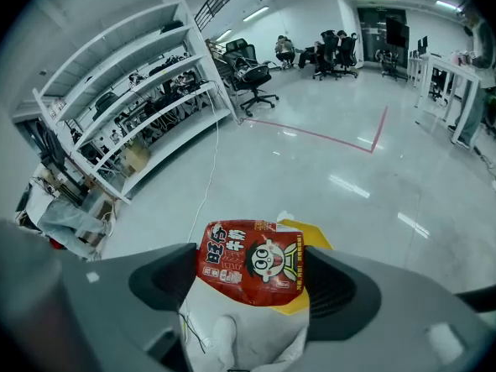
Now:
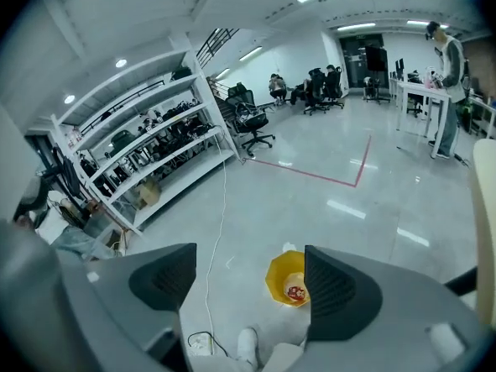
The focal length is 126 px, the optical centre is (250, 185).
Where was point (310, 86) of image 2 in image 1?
[321, 48]
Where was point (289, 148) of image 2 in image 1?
[295, 111]
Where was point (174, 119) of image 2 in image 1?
[160, 73]
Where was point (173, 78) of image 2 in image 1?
[162, 32]
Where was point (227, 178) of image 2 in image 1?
[220, 139]
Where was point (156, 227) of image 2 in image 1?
[144, 194]
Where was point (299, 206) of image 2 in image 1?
[301, 169]
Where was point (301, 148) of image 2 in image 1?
[308, 109]
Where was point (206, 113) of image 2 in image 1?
[200, 70]
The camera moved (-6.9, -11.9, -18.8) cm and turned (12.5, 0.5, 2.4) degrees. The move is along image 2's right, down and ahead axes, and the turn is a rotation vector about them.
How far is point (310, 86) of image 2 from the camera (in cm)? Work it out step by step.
Match in image 1: (321, 48)
Lens distortion: too large to triangulate
Depth ~ 259.1 cm
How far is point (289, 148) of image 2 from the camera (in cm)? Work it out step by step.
Match in image 1: (295, 111)
Lens distortion: too large to triangulate
Depth ~ 187.4 cm
